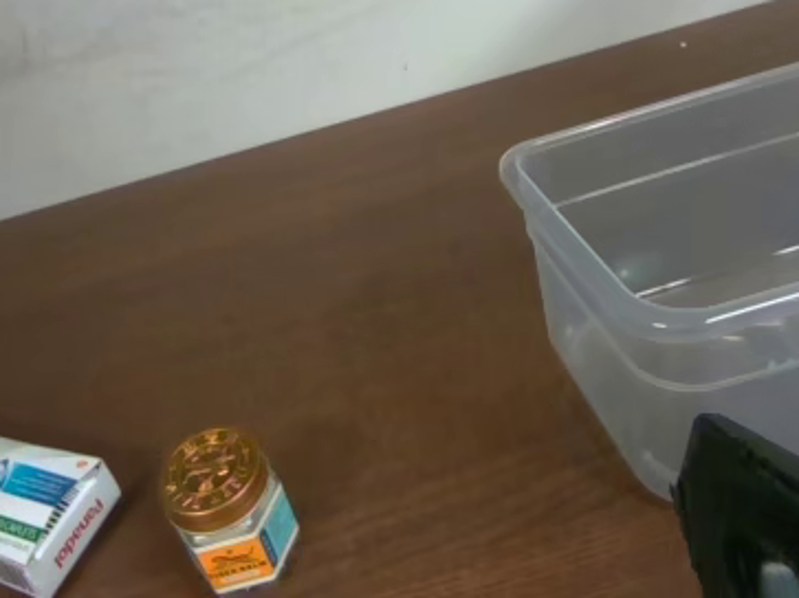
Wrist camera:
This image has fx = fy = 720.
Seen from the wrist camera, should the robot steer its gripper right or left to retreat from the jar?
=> right
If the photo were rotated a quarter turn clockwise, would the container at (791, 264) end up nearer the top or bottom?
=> bottom
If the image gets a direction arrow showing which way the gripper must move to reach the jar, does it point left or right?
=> left
